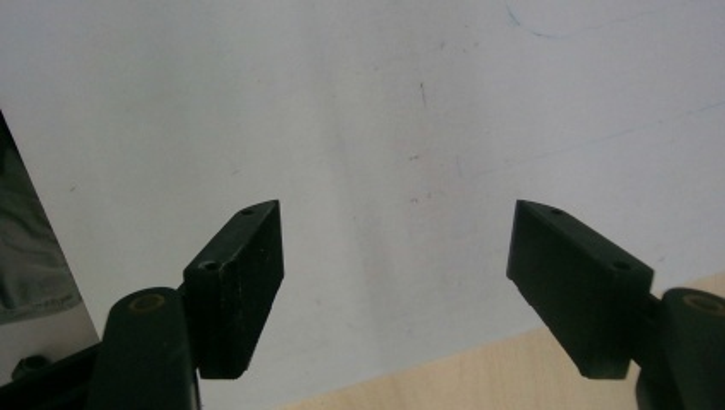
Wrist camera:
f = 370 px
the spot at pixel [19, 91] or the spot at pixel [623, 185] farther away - the spot at pixel [623, 185]
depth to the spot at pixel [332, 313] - 247 millimeters
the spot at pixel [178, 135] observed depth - 217 millimeters
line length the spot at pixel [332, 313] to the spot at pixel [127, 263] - 131 millimeters
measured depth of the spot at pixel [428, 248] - 248 millimeters
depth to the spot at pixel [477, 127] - 238 millimeters
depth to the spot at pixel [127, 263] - 227 millimeters
